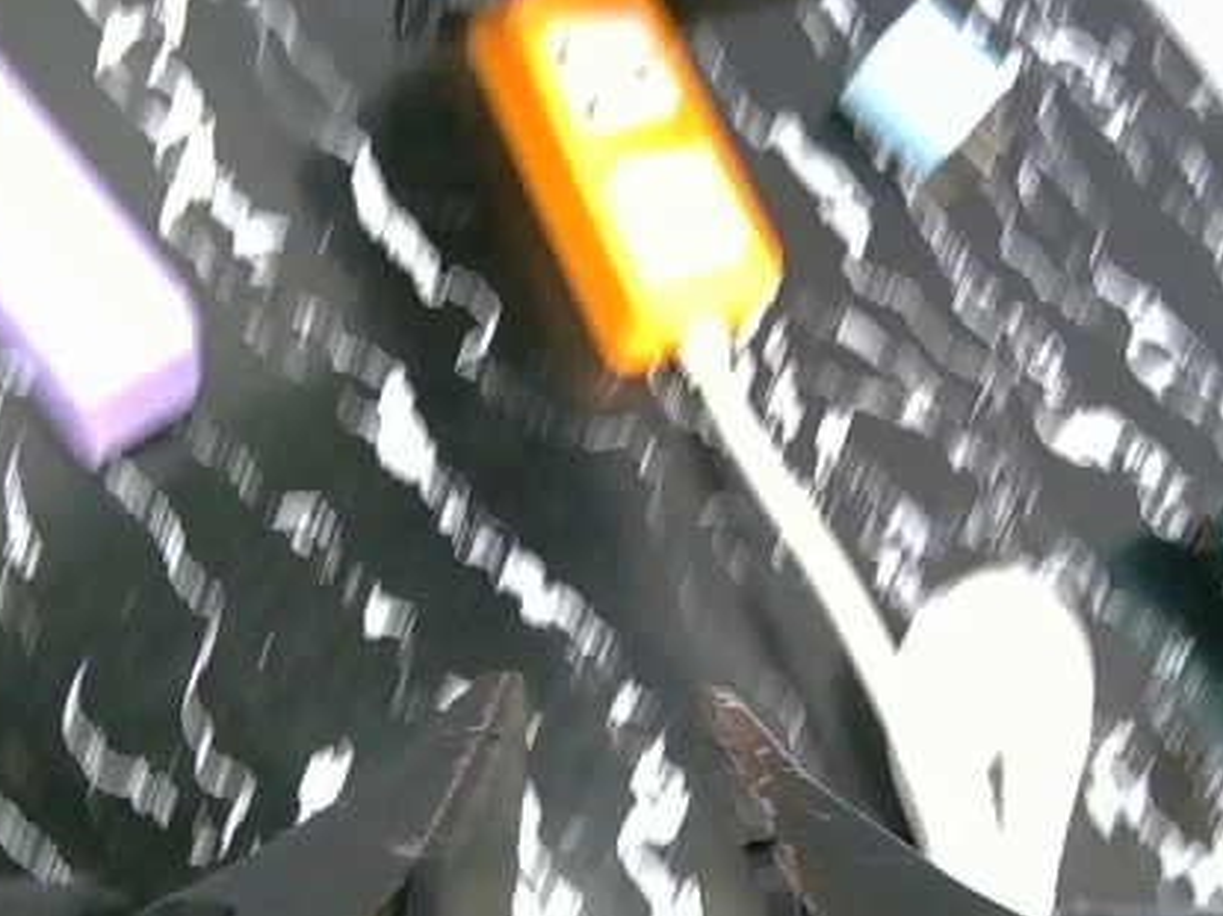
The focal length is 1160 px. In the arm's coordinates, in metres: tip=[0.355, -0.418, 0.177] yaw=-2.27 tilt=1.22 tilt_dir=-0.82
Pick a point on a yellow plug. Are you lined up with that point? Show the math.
Yellow plug: at (660, 234)
Spot straight below the gripper: (408, 845)
Offset right in the image ≈ 0.054 m
Offset up in the image ≈ 0.171 m
Image right, in the arm's axes = (cos(yaw), sin(yaw)) = (cos(-2.27), sin(-2.27)) = (-0.644, -0.765)
Image up, in the arm's axes = (-sin(yaw), cos(yaw)) = (0.765, -0.644)
Move = offset right · image right + offset up · image up = 0.054 · (-0.644, -0.765) + 0.171 · (0.765, -0.644) = (0.096, -0.151) m
Goal = tip + move = (0.355, -0.418) + (0.096, -0.151) = (0.451, -0.569) m
Distance to move = √(0.096² + (-0.151)²) = 0.179 m
Lined up (within 0.02 m)? 0.179 ≥ 0.02, so no
